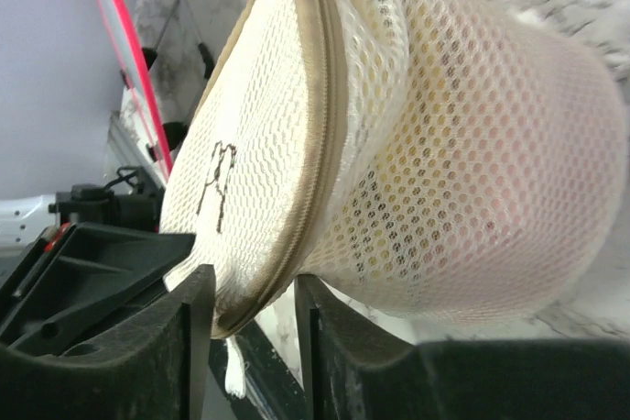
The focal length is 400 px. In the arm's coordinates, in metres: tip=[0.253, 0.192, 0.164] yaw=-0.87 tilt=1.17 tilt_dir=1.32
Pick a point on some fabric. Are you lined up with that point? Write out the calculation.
Fabric: at (401, 164)
Where the gripper would land if lowered vertically: (253, 271)
Error right in the picture ≈ 0.041 m
Error up in the picture ≈ 0.038 m
Picture right, in the arm's axes = (cos(yaw), sin(yaw)) = (cos(-0.87), sin(-0.87)) = (0.645, -0.764)
Picture up, in the arm's axes = (-sin(yaw), cos(yaw)) = (0.764, 0.645)
Move = error right * picture right + error up * picture up = 0.041 * (0.645, -0.764) + 0.038 * (0.764, 0.645) = (0.055, -0.007) m
Target = tip + move = (0.253, 0.192) + (0.055, -0.007) = (0.308, 0.185) m
Distance to move = sqrt(0.055^2 + (-0.007)^2) = 0.055 m
Lined up (within 0.02 m)? 0.055 >= 0.02, so no
